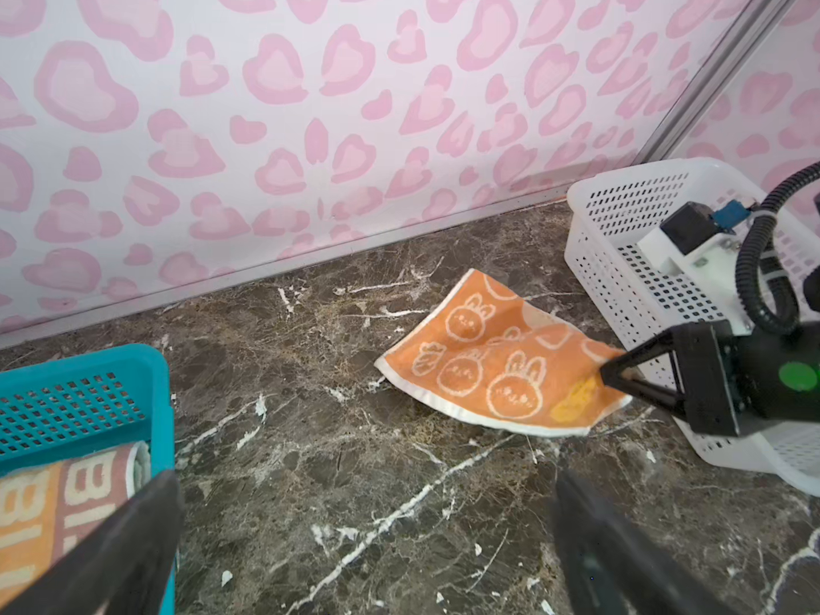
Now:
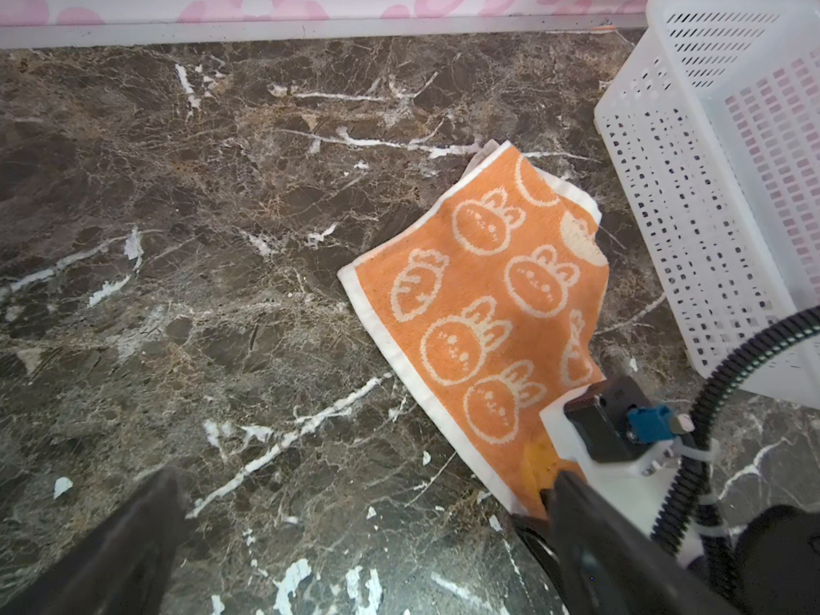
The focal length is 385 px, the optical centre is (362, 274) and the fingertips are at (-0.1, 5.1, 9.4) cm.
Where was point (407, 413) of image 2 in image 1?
[457, 512]
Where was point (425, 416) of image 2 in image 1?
[471, 514]
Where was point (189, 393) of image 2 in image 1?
[300, 505]
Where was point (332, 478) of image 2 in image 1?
[406, 568]
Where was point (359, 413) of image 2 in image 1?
[419, 514]
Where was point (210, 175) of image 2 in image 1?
[302, 353]
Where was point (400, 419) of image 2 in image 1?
[452, 517]
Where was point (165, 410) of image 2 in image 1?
[286, 519]
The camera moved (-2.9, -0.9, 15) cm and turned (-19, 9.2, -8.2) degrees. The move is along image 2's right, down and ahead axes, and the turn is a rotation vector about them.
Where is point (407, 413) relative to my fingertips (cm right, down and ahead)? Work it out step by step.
Same point in image 1: (457, 512)
Lens distortion: small, but non-square pixels can throw off triangulation
Estimated depth ~ 28.8 cm
Right of the camera ~ 3.4 cm
Down from the camera ~ 9.7 cm
From the fingertips = (right, down, depth) - fingertips = (3.4, 9.7, 28.8) - (-0.1, 5.1, 9.4) = (3.5, 4.6, 19.4) cm
Between the fingers? no
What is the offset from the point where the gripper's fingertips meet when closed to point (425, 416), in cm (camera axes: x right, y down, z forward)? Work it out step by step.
Same point in image 1: (471, 514)
Lens distortion: small, but non-square pixels can throw off triangulation
Estimated depth ~ 29.1 cm
Right of the camera ~ 4.8 cm
Down from the camera ~ 10.1 cm
From the fingertips = (right, down, depth) - fingertips = (4.8, 10.1, 29.1) - (-0.1, 5.1, 9.4) = (4.9, 5.0, 19.7) cm
Between the fingers? no
